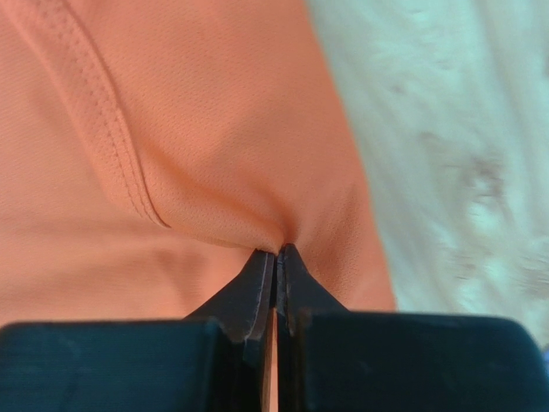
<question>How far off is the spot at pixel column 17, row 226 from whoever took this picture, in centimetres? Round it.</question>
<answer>About 15 centimetres from the camera.</answer>
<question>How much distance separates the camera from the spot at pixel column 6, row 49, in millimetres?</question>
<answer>Approximately 126 millimetres.</answer>
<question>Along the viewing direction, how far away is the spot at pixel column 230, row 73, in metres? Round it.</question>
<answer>Depth: 0.14 metres.</answer>
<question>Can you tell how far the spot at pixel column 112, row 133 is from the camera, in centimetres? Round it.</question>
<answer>Approximately 14 centimetres.</answer>
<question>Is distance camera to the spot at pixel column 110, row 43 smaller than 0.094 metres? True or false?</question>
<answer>false</answer>
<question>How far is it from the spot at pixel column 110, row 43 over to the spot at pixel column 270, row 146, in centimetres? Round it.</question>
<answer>About 7 centimetres apart.</answer>
